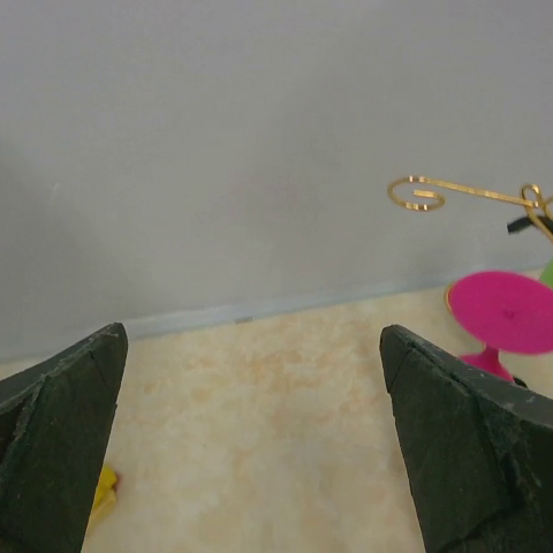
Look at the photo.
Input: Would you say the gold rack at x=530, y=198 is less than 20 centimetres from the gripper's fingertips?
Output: Nope
